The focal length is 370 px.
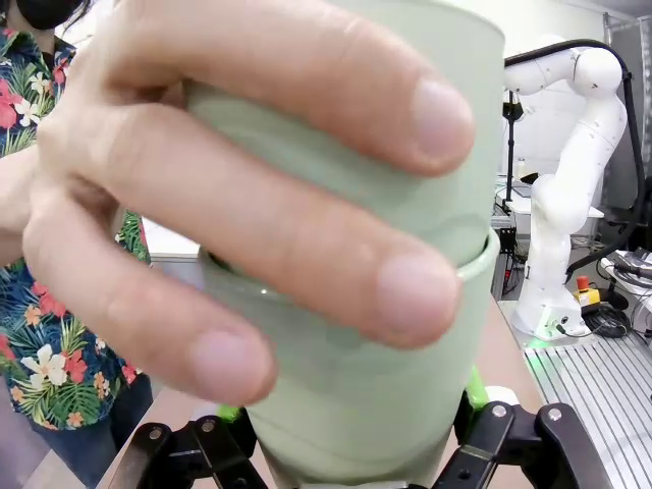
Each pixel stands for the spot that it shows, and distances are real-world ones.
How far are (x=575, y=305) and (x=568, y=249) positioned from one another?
7.07 inches

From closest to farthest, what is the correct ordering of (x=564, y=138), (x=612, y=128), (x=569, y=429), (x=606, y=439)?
(x=569, y=429)
(x=606, y=439)
(x=612, y=128)
(x=564, y=138)

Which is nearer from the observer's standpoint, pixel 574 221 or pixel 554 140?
pixel 574 221

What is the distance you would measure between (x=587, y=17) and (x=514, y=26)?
110.4 centimetres

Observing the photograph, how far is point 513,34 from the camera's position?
293.8cm

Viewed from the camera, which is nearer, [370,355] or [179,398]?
[370,355]

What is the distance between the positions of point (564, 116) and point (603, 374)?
11.320 feet

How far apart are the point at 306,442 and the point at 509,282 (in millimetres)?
3028

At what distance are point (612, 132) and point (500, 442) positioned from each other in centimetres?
82.4

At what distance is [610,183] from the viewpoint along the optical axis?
10.610 feet

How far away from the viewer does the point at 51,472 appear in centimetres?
112.5

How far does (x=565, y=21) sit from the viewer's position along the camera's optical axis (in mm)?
2820

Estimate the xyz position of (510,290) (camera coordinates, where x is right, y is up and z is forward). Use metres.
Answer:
(1.455, -0.311, 2.692)

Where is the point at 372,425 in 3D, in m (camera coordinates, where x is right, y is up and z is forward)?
(0.011, -0.044, 0.086)

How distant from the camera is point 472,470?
8.1 cm

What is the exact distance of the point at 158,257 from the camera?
1147 millimetres

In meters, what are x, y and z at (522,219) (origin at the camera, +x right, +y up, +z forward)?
(1.105, 0.184, 1.907)

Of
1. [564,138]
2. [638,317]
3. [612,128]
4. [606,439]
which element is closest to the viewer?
[606,439]

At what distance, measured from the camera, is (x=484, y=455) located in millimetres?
82

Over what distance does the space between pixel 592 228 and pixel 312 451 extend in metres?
3.376

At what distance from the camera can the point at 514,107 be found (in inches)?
72.09

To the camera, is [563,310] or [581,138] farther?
[563,310]

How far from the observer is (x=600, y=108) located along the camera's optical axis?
1.929ft
